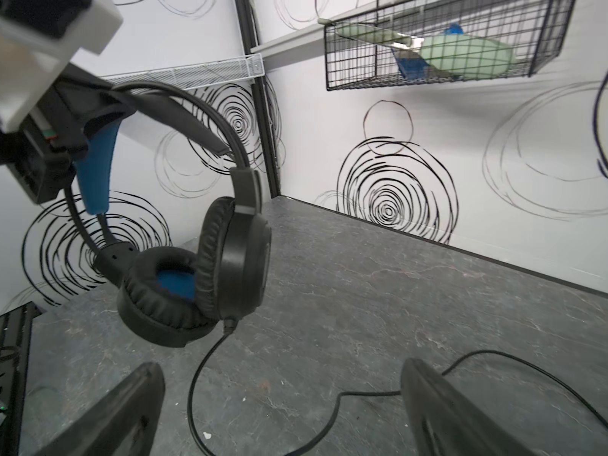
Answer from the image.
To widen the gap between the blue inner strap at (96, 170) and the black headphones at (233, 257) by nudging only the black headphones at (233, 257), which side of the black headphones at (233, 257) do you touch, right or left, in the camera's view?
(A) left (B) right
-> A
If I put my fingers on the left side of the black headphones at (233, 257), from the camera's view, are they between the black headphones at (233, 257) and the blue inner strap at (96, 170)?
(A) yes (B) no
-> A
